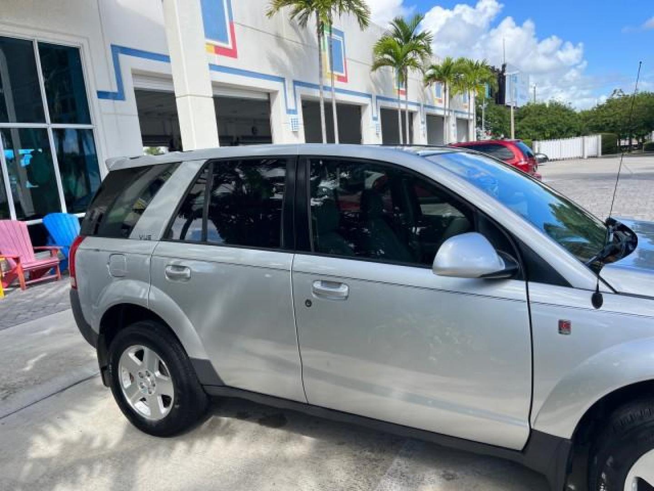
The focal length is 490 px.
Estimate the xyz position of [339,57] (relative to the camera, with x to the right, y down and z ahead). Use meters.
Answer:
(0.42, -6.54, 17.11)

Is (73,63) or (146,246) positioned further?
(73,63)

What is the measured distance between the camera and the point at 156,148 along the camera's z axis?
1204 inches

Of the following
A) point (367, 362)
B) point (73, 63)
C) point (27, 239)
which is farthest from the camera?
point (73, 63)

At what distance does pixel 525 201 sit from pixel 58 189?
8920 mm

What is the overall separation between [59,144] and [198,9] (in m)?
3.75

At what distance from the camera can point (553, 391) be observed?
6.40ft

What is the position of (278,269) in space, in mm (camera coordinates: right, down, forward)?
(-253, 123, 2535)

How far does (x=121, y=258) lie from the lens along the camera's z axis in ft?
10.2

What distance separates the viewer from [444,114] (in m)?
27.4

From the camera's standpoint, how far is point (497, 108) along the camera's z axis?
57.2 meters

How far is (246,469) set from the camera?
2.78m

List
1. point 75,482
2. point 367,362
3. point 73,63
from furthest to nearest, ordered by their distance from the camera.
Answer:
1. point 73,63
2. point 75,482
3. point 367,362

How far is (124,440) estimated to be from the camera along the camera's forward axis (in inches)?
124

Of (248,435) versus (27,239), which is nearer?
(248,435)

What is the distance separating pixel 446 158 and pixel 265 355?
1.43 m

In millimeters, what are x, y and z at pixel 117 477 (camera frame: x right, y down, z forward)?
(-1192, 1319, 2791)

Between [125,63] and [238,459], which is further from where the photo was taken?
[125,63]

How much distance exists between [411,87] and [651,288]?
919 inches

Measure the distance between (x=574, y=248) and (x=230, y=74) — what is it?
11.6 metres

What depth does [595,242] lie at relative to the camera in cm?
235

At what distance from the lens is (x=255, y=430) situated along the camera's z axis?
317 cm

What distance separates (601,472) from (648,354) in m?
0.52
